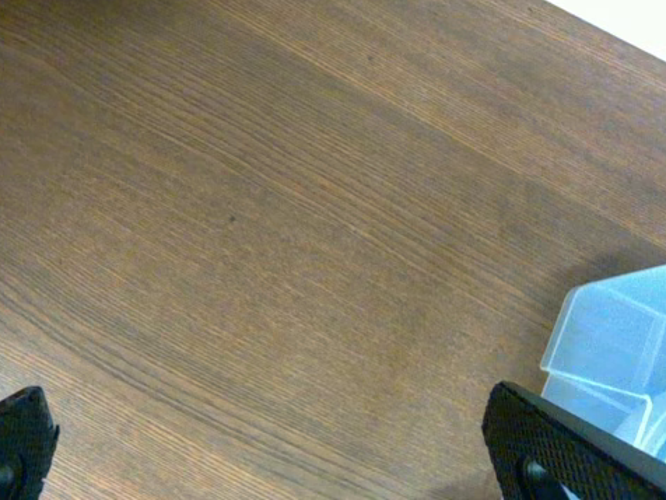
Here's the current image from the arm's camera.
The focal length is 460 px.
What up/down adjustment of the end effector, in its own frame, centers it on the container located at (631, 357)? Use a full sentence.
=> The TCP, moving up or down in the tool frame to center on the container located at (631, 357), needs to go 14.0 cm down.
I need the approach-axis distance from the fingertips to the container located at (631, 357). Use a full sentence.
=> The approach-axis offset between the TCP and the container located at (631, 357) is 18.5 cm.
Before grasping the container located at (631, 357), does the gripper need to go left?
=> No
